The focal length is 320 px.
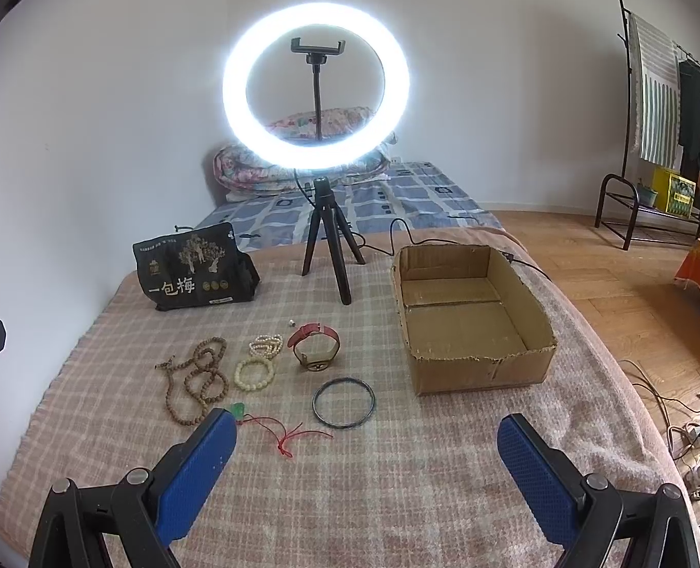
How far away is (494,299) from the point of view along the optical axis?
0.453 metres

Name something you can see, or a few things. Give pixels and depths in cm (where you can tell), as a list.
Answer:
- black snack bag (192, 273): 52.7 cm
- red-strap watch (315, 348): 42.2 cm
- clothes rack (669, 132)
- tripod (337, 258): 51.0 cm
- open cardboard box (469, 322): 41.6 cm
- smaller pearl bracelet (265, 345)

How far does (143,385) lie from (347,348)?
31.5 cm

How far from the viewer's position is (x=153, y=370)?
41.0 cm

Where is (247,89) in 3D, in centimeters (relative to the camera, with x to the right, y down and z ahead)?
(-14.4, -27.6, 36.4)

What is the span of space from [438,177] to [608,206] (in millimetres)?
1415

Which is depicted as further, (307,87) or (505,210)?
(505,210)

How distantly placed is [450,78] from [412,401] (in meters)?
1.721

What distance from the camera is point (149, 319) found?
1.751ft

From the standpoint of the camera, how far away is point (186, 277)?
0.529m

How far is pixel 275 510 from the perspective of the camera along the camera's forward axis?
22.9 cm

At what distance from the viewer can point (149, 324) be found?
520 millimetres

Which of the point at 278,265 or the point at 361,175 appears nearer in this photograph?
the point at 278,265

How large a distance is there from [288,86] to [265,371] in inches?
62.23

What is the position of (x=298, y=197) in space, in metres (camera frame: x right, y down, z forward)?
(-0.198, -0.337, 1.180)

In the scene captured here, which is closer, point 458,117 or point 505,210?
point 458,117

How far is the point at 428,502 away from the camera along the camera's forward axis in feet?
0.730

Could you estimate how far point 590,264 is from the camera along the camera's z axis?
3.808 feet
